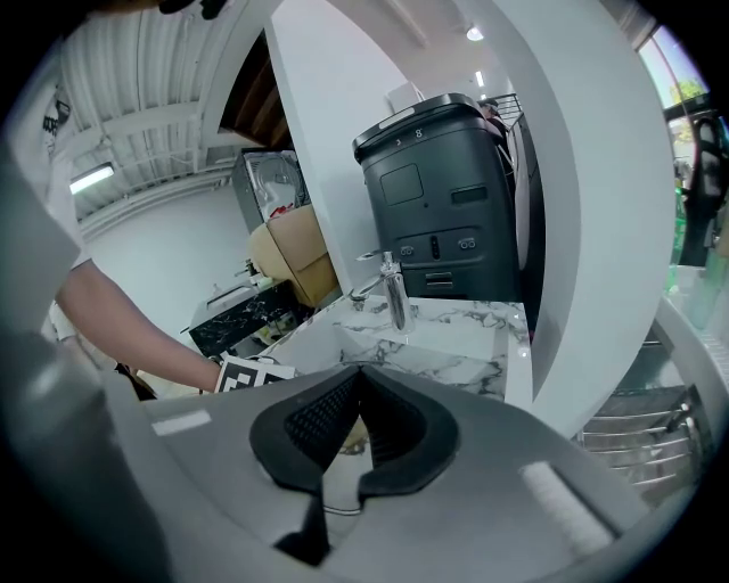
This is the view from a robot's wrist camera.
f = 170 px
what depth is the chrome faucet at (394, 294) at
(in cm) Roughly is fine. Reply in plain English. The distance from the camera to the chrome faucet at (394, 294) is 32 cm.
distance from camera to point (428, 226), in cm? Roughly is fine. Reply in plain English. The distance between the lens and point (428, 226) is 58 cm.
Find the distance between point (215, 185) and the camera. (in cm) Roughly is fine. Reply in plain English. The distance between the lens and point (215, 185) is 215 cm.
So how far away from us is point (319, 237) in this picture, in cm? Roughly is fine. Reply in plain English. Point (319, 237) is at a depth of 83 cm.
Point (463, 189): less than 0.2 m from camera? no
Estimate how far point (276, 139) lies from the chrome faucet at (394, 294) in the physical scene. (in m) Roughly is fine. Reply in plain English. The distance from the chrome faucet at (394, 294) to point (276, 139) is 2.49 m.
